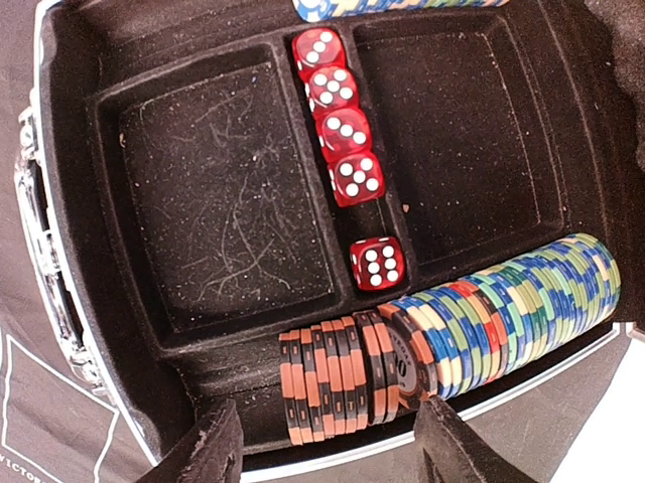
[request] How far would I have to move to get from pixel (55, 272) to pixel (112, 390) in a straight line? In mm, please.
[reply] 61 mm
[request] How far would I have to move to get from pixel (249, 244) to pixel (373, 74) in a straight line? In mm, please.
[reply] 80 mm
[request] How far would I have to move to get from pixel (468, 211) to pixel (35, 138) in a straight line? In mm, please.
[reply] 167 mm
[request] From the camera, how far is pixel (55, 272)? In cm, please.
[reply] 11.6 cm
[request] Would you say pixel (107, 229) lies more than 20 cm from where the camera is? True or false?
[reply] False
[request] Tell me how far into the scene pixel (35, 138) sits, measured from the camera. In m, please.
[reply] 0.088 m
